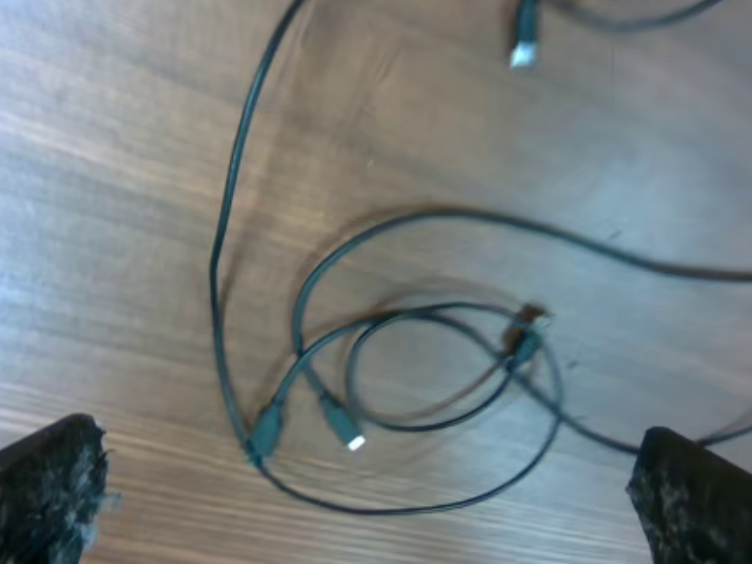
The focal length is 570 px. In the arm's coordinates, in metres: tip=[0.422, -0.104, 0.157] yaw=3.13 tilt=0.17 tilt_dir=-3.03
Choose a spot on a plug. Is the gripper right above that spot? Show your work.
Plug: pixel (347, 430)
Where the gripper would land: (309, 166)
Gap right in the picture ~ 0.015 m
Gap up in the picture ~ -0.151 m
Picture right, in the arm's axes = (cos(yaw), sin(yaw)) = (cos(3.13), sin(3.13)) = (-1.000, 0.012)
Picture up, in the arm's axes = (-sin(yaw), cos(yaw)) = (-0.012, -1.000)
Move = gap right * picture right + gap up * picture up = 0.015 * (-1.000, 0.012) + (-0.151) * (-0.012, -1.000) = (-0.013, 0.151) m
New position = tip + move = (0.422, -0.104) + (-0.013, 0.151) = (0.409, 0.047) m
Length of the move = sqrt((-0.013)**2 + 0.151**2) = 0.152 m
Lined up (within 0.02 m)? 0.152 >= 0.02, so no
